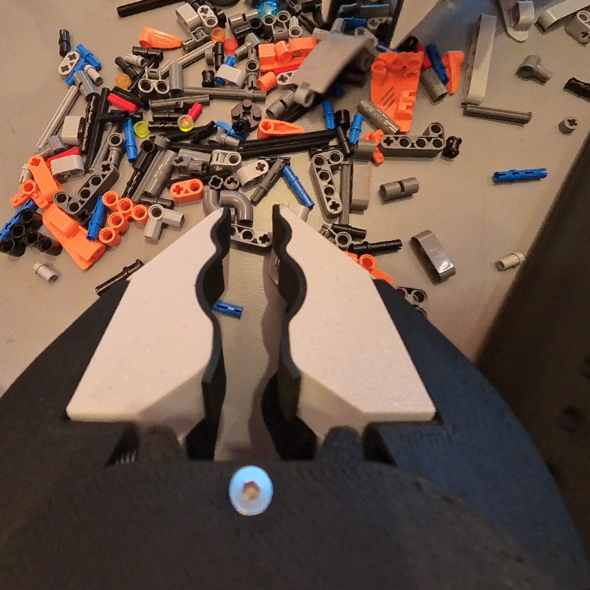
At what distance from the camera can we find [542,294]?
16.0 cm

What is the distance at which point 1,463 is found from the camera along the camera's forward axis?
0.180 ft

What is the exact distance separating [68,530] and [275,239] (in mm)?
97

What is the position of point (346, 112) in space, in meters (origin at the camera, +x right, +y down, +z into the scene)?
(0.025, -0.092, 0.168)

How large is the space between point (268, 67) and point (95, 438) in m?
0.18

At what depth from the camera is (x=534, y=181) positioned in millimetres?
182

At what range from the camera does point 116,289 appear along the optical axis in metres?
0.09

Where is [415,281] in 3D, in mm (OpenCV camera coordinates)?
(54, -8, 170)

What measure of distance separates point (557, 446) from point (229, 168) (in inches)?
6.67

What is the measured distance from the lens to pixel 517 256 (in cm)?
17.2

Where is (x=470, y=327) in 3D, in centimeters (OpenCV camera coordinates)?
(7.6, 1.2, 17.0)

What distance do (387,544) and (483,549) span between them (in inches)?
0.46

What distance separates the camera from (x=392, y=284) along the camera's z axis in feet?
0.55

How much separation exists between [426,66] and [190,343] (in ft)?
0.63

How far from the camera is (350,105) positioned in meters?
0.18

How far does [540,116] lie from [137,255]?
0.709 ft

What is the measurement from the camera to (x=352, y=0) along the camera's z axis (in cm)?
18.1

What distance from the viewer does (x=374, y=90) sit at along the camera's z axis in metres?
0.18
